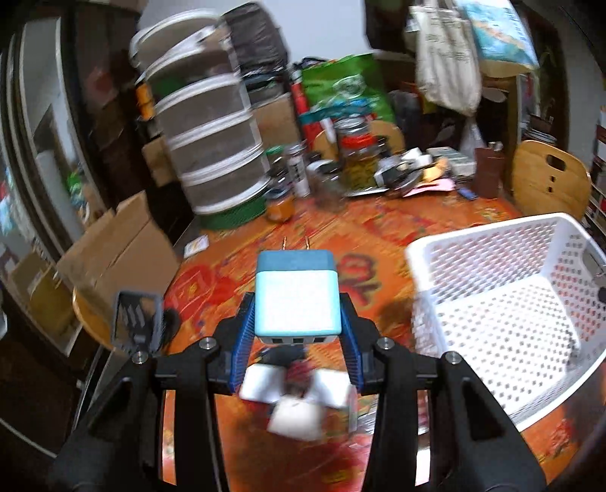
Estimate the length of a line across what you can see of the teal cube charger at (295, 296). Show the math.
Physical size ≈ 4.0 cm
Endpoints: (254, 296), (339, 296)
Size in pixels = 339 − 254 = 85 px
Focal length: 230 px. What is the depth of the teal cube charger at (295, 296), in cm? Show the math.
Distance = focal length × physical size ÷ size in pixels = 230 × 4.0 ÷ 85 = 10.8 cm
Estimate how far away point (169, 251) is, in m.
0.487
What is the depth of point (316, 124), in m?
0.967
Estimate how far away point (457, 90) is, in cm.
51.8
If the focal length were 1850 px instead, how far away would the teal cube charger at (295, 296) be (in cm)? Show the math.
Distance = focal length × physical size ÷ size in pixels = 1850 × 4.0 ÷ 85 = 87.1 cm
